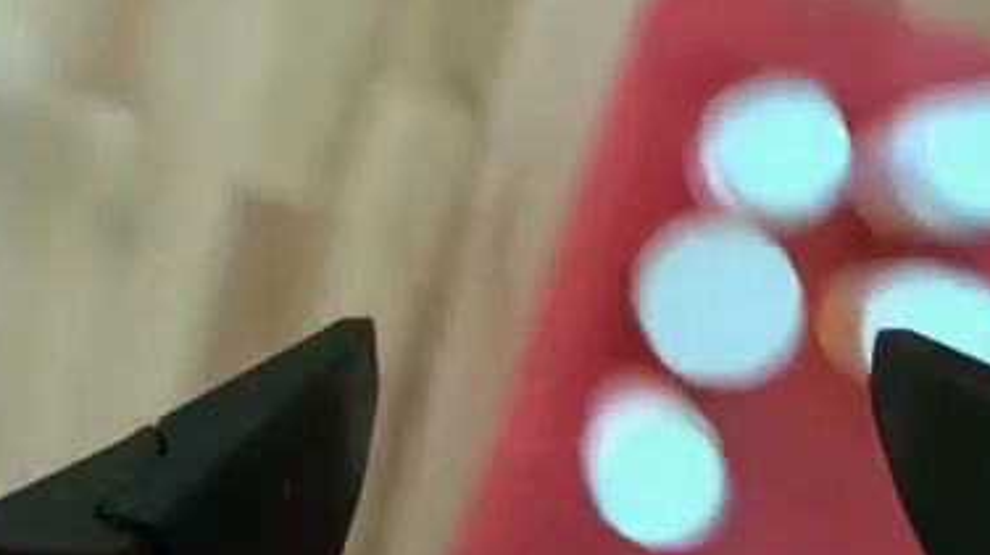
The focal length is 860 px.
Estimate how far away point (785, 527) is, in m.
0.304
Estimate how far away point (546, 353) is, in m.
0.308
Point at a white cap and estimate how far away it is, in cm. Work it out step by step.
Location: (717, 285)
Edges: (720, 217), (720, 385)
Span in pixels = 385 - 217 = 168 px
Actual span ≈ 4.7 cm
Depth = focal length · actual span / span in pixels = 860 · 4.7 / 168 = 24.1 cm
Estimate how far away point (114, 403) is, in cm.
31.0
